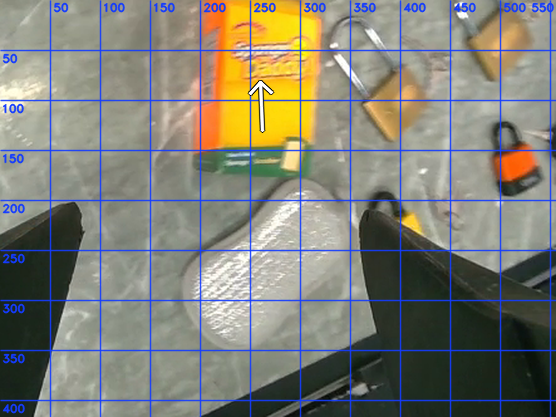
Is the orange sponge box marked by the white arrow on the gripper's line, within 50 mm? No
